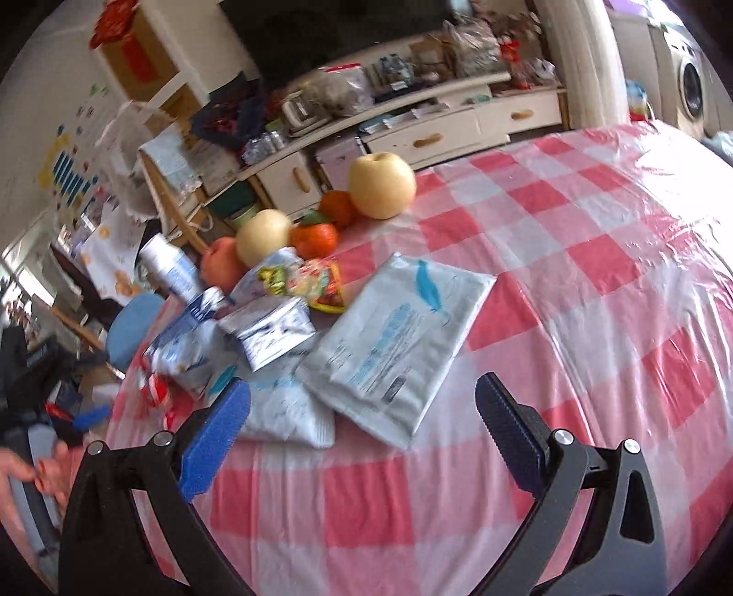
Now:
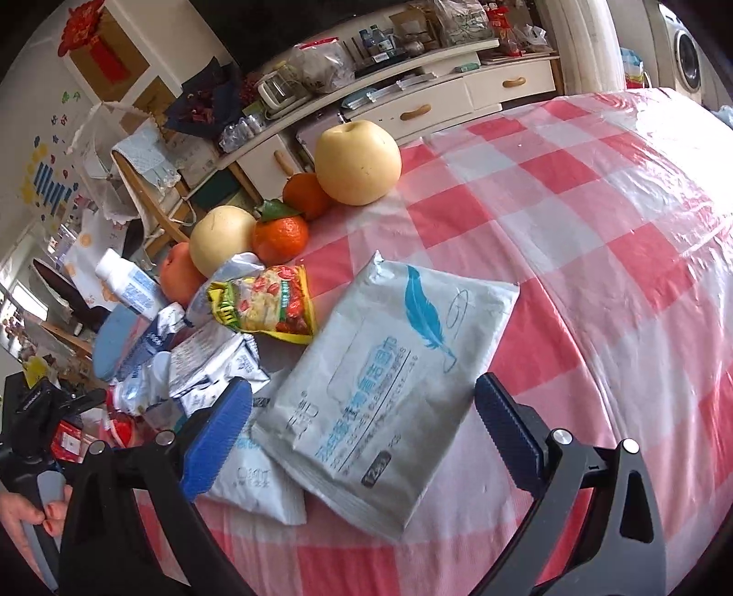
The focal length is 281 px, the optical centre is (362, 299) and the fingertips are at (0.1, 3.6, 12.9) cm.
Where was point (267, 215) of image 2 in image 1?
[309, 219]
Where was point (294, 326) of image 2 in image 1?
[331, 300]
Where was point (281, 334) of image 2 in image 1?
[321, 306]
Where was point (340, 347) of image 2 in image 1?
[369, 309]
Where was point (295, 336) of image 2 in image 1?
[331, 308]
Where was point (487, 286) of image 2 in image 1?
[473, 274]
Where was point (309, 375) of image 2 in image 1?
[346, 327]
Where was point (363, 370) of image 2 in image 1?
[385, 324]
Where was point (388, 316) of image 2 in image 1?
[404, 290]
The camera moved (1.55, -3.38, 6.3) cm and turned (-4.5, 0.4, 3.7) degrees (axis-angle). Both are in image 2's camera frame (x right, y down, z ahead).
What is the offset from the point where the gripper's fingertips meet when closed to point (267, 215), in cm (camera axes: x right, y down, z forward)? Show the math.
Same point in image 1: (309, 219)
Lens distortion: too large to triangulate
Depth ≈ 23.4 cm
Right of the camera ≈ -8.5 cm
Down from the camera ≈ -7.5 cm
From the fingertips = (right, down, depth) - fingertips = (-8.5, -7.5, 23.4) - (0.1, 3.6, 12.9) = (-8.6, -11.1, 10.5) cm
Between the fingers? no
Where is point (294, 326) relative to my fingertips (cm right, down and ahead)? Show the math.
Same point in image 1: (331, 300)
Lens distortion: small
Without the rotation = (331, 300) rotated by (4.5, -0.4, -3.7) degrees = (328, 280)
Parallax in y = 280 - 326 = -46 px
Pixels from centre = 280 - 299 = -19 px
Depth = (focal length · move down - pixels from centre · move ahead) / parallax = (281 · (-3.38) - (-19) · 6.3) / (-46) = (-949.78 - (-119.7)) / (-46) = -830.08 / (-46) = 18.0 cm
Right of the camera ≈ -4.5 cm
Down from the camera ≈ 1.8 cm
From the fingertips = (right, down, depth) - fingertips = (-4.5, 1.8, 18.0) - (0.1, 3.6, 12.9) = (-4.6, -1.8, 5.1) cm
Between the fingers? no
